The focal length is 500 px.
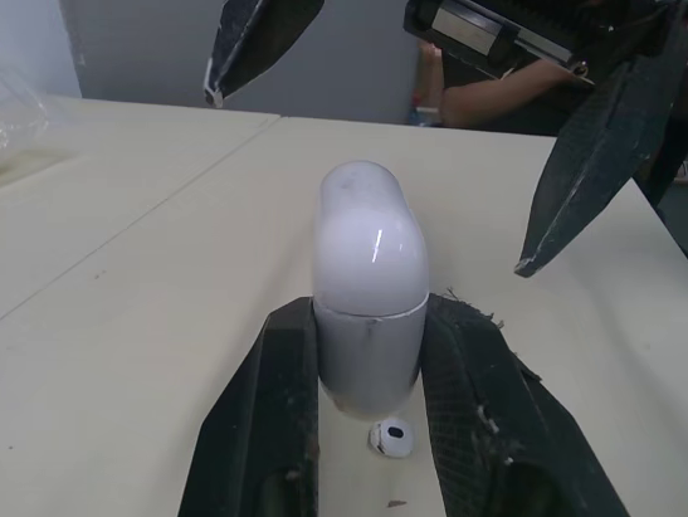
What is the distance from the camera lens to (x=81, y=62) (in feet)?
2.544

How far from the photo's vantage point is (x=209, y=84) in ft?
0.350

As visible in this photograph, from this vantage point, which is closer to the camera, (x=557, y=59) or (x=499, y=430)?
(x=499, y=430)

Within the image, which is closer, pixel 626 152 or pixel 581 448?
pixel 581 448

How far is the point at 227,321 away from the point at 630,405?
0.650ft

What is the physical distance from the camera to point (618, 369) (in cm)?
24.1

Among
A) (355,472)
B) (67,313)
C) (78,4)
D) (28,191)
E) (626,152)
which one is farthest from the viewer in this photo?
(78,4)

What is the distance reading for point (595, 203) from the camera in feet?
0.327

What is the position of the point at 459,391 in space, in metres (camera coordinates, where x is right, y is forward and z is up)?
(0.016, 0.069, -0.019)

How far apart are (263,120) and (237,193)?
226mm

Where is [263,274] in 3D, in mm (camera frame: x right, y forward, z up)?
(-50, 308, -10)

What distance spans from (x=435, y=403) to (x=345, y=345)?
0.017 metres

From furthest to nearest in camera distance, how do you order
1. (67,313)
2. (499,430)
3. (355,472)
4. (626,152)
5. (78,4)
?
(78,4), (67,313), (355,472), (626,152), (499,430)

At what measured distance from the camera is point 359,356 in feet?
0.270

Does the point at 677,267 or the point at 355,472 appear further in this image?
the point at 677,267

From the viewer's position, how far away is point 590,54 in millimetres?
129

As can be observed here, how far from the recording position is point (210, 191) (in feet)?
1.382

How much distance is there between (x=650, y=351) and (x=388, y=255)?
0.231 meters

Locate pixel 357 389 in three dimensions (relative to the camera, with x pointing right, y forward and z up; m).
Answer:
(0.002, 0.086, -0.023)

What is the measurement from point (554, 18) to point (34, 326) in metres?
0.275

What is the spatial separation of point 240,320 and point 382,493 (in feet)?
0.410

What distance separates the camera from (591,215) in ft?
0.326

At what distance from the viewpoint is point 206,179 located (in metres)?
0.447
